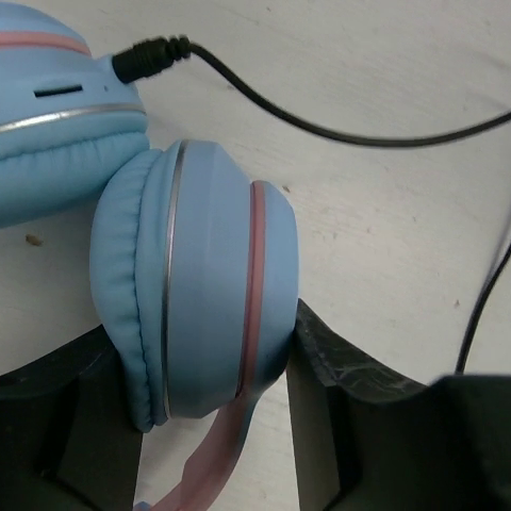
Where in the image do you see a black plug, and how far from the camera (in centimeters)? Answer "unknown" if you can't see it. (x=148, y=59), 10.7 cm
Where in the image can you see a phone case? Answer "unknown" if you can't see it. unknown
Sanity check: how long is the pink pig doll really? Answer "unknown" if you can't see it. unknown
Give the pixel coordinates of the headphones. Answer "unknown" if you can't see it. (x=207, y=287)
